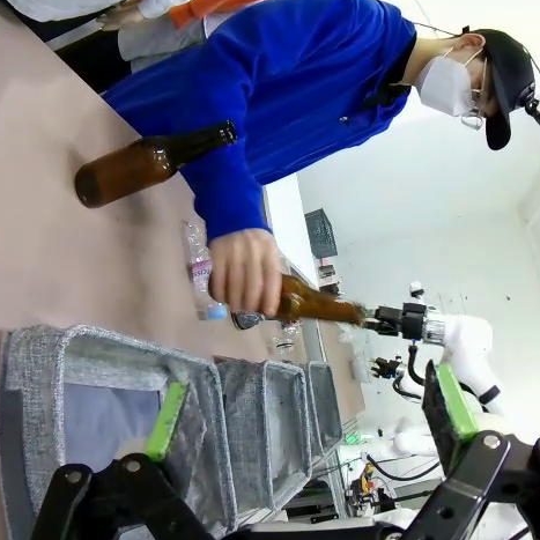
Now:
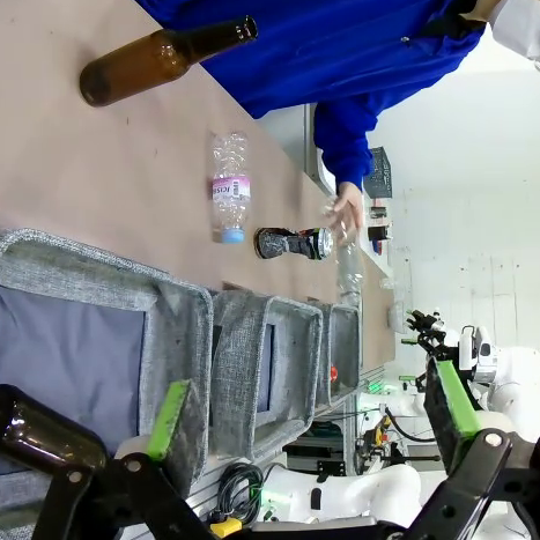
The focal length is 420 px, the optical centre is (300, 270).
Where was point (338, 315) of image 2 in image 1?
[313, 371]
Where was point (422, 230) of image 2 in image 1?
[369, 281]
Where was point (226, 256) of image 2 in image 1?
[212, 331]
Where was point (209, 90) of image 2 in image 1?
[176, 181]
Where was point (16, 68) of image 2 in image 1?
[23, 177]
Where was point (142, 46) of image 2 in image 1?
[132, 152]
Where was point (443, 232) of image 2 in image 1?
[389, 280]
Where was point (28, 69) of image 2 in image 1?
[33, 177]
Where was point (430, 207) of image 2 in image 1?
[373, 258]
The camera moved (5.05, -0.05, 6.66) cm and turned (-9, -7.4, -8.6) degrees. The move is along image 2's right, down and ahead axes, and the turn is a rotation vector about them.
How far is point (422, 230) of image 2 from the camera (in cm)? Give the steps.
In image 1: (369, 281)
Lens distortion: small
With the camera's turn undone = (369, 281) rotated by (9, 7.4, 8.6) degrees = (429, 229)
Parallax in x = 429 - 422 = 7 px, too small to triangulate
Depth by eye ≈ 353.1 cm
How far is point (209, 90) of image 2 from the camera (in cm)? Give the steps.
In image 1: (176, 181)
Lens distortion: too large to triangulate
Depth by eye ≈ 61.0 cm
